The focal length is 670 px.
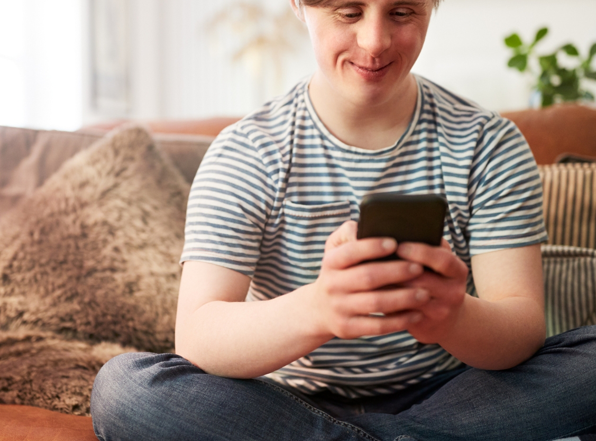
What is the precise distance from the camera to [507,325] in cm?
79

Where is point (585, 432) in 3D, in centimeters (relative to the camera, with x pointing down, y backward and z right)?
(25, -83, 34)

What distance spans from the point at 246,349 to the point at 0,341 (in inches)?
22.9

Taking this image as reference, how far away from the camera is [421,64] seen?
171 inches

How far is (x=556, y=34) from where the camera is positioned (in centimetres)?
423

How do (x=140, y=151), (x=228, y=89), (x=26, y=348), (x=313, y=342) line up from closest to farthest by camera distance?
(x=313, y=342), (x=26, y=348), (x=140, y=151), (x=228, y=89)

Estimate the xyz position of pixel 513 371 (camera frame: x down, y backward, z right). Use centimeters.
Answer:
(19, -85, 27)

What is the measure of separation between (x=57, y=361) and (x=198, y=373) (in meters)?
0.40

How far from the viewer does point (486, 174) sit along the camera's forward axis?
2.97 ft

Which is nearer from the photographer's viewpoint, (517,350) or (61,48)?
(517,350)

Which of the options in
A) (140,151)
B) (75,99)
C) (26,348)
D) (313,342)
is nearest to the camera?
(313,342)

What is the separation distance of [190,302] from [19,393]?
393mm

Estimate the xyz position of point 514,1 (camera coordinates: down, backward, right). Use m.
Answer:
(-1.39, -4.28, 1.38)

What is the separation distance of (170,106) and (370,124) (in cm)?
416

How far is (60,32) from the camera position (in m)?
3.87

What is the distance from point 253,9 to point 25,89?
61.7 inches

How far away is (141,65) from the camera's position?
15.2 ft

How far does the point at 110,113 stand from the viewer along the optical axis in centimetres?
421

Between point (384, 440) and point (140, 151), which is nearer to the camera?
point (384, 440)

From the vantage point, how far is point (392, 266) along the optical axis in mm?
600

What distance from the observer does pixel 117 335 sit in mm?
1170

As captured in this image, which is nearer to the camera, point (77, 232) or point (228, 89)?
point (77, 232)

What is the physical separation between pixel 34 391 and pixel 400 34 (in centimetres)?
75
